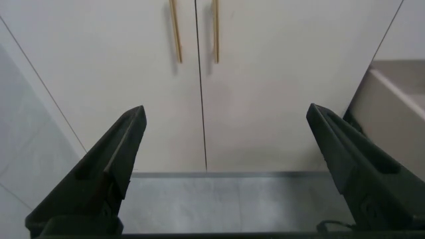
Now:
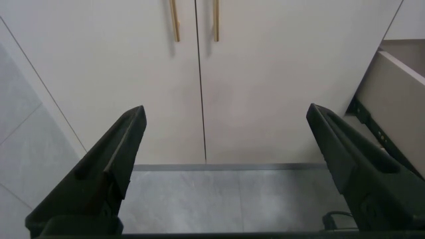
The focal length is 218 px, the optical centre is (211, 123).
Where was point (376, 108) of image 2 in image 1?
[367, 123]
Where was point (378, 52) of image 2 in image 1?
[369, 70]
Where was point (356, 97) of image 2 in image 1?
[349, 111]
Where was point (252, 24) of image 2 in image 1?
[250, 46]
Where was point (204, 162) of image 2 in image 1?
[205, 169]
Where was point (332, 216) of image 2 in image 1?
[325, 224]
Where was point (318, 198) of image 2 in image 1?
[314, 205]
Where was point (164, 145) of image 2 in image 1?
[166, 154]
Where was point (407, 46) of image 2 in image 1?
[396, 65]
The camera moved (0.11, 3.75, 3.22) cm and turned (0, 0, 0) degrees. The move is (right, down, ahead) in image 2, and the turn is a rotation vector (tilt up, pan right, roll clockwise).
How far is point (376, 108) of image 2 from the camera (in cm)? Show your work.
Same point in image 1: (367, 123)
Lens distortion: small
Corrected for the turn = (367, 123) rotated by (0, 0, 0) degrees = (367, 123)
Disparity in y = 123 − 108 = 15 px
Pixels from centre = 123 − 123 = 0 px
Depth = (focal length × move down − pixels from centre × move ahead) / disparity = (218 × 3.75 − 0 × 3.22) / 15 = (817.5 − 0) / 15 = 817.5 / 15 = 54.5 cm
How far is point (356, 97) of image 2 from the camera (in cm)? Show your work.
Same point in image 1: (349, 111)
Lens distortion: small
Corrected for the turn = (349, 111) rotated by (0, 0, 0) degrees = (349, 111)
Disparity in y = 111 − 97 = 14 px
Pixels from centre = 111 − 123 = -12 px
Depth = (focal length × move down − pixels from centre × move ahead) / disparity = (218 × 3.75 − (-12) × 3.22) / 14 = (817.5 − (-38.64)) / 14 = 856.14 / 14 = 61.2 cm
